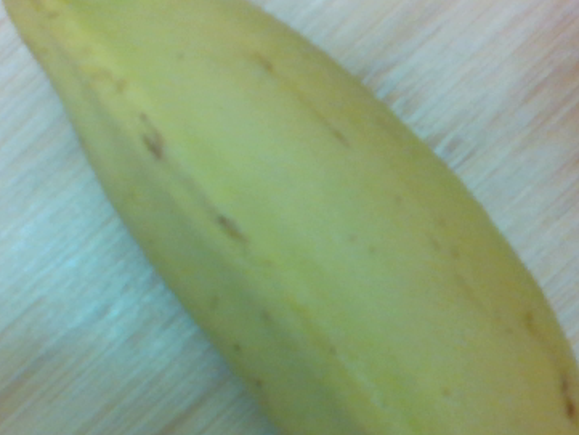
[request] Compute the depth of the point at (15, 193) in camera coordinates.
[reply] 0.150 metres
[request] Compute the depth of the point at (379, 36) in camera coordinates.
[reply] 0.157 metres
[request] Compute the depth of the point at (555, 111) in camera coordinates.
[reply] 0.159 metres
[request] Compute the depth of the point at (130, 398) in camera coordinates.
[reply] 0.151 metres
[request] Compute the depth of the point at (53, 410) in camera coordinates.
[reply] 0.149 metres
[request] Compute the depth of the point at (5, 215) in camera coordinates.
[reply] 0.150 metres
